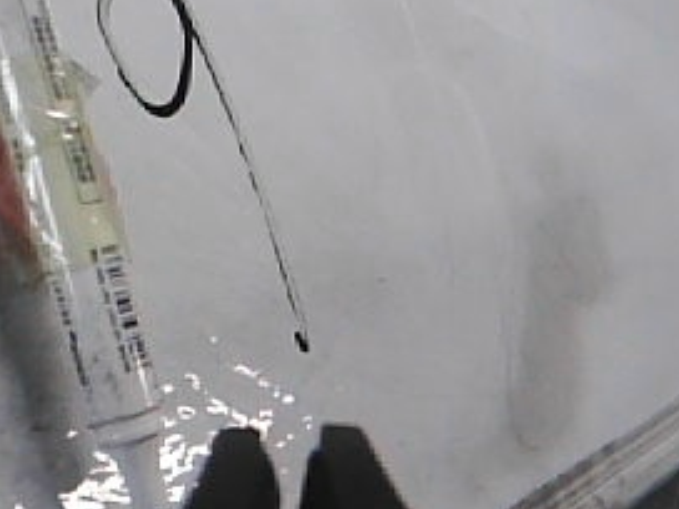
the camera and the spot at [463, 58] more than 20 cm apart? Yes.
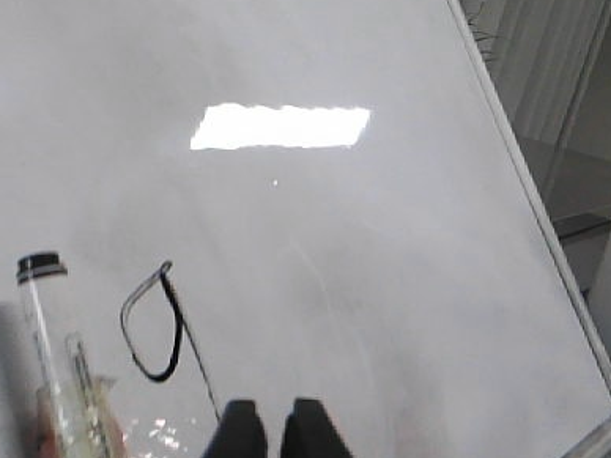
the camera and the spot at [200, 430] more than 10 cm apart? Yes.
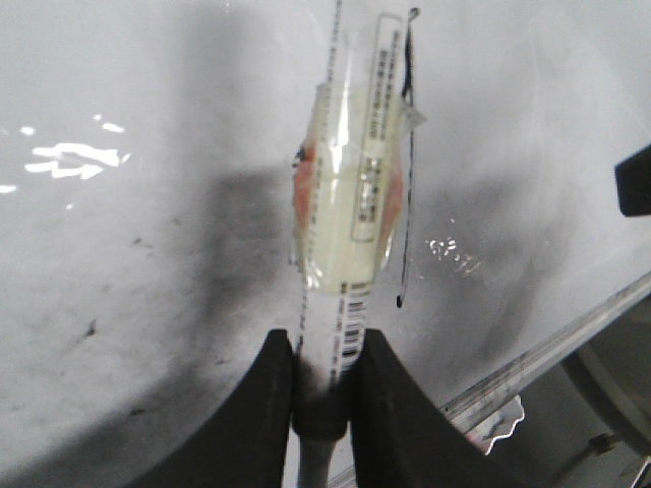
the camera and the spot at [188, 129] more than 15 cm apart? No.
